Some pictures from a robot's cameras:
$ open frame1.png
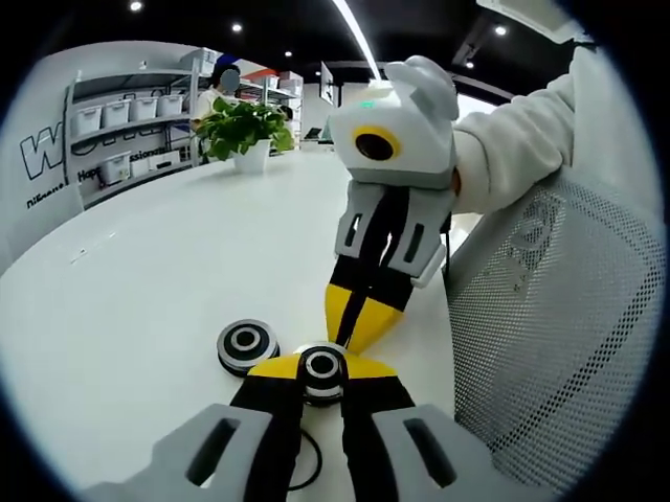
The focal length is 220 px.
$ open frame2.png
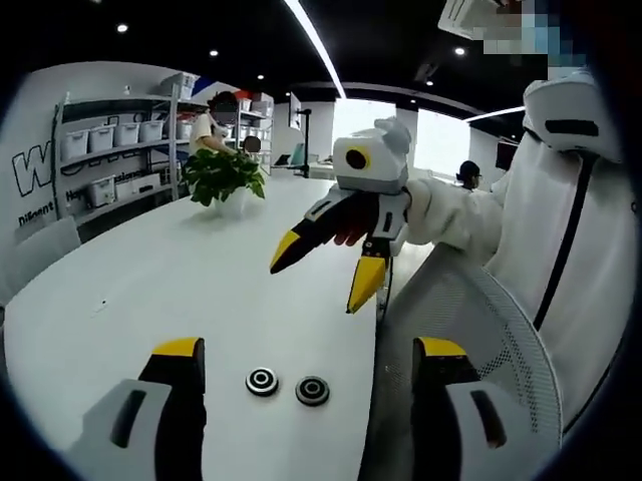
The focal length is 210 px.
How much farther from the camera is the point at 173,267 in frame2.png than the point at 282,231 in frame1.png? 16.7 cm
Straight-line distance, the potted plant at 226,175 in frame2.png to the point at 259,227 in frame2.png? 25.9 cm
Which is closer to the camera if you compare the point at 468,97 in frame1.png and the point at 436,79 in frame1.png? The point at 436,79 in frame1.png
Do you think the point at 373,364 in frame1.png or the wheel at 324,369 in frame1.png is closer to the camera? The point at 373,364 in frame1.png
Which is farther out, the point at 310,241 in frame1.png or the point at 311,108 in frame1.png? The point at 311,108 in frame1.png
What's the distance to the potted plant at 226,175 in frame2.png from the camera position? 75.9 cm
